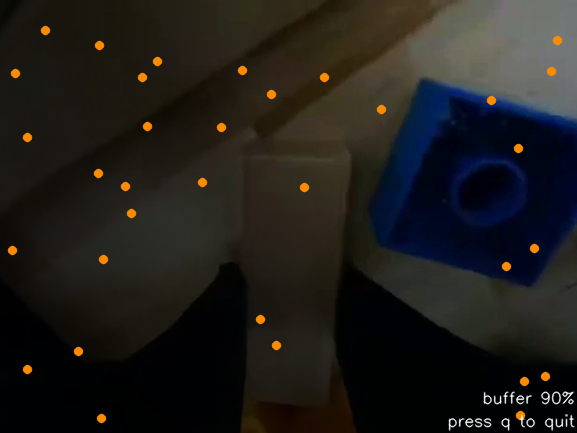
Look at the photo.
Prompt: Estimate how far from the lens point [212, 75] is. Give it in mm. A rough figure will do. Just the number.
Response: 91

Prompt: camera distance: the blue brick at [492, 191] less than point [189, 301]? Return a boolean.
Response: true

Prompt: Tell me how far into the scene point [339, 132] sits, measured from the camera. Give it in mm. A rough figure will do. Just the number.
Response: 95

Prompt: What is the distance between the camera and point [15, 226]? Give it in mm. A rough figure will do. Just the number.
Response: 115

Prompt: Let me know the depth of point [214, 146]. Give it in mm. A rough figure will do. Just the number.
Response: 99

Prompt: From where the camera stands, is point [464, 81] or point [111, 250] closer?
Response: point [464, 81]

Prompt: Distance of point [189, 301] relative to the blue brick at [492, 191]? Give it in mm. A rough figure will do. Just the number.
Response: 89

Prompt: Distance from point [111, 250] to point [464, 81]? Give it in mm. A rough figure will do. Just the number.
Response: 105

